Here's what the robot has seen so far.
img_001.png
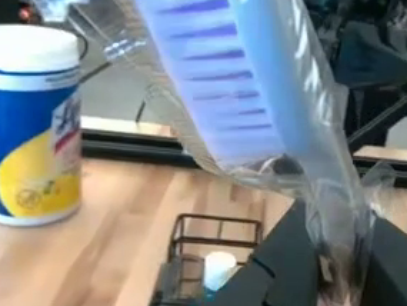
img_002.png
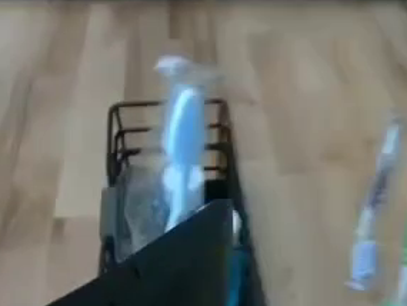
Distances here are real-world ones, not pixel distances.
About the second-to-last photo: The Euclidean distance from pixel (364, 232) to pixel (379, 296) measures 0.014 m.
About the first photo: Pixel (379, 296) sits 0.070 m from the camera.
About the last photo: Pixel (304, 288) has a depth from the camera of 0.390 m.
